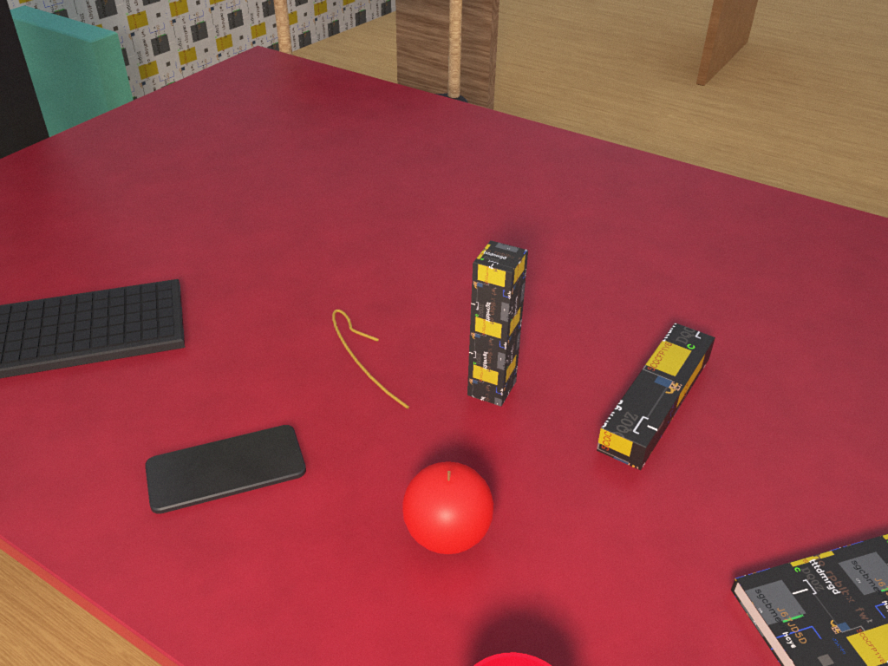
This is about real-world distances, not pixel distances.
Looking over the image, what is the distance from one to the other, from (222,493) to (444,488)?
231mm

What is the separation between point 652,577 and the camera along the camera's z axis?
2.461 feet

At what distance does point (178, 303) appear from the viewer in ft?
3.391

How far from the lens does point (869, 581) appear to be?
72.8cm

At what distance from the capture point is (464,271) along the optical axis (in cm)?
111.8

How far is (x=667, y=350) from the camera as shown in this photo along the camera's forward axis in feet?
3.090

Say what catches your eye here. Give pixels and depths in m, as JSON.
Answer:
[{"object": "phone", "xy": [223, 468], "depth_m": 0.833}]

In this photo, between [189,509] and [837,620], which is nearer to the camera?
[837,620]

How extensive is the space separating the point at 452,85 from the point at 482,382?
47.45 inches

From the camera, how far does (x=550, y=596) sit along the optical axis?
73.4 centimetres

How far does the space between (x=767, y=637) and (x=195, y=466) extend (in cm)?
55.3

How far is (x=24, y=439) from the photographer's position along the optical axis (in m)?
0.871

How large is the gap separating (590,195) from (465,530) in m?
0.708

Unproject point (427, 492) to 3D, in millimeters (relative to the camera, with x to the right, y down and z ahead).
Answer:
(-15, 140, 731)

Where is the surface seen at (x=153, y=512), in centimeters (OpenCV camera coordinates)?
(-28.0, 17.2, 79.8)

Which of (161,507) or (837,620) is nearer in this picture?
(837,620)

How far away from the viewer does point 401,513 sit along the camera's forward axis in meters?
0.802

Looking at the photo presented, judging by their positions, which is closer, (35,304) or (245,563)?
(245,563)
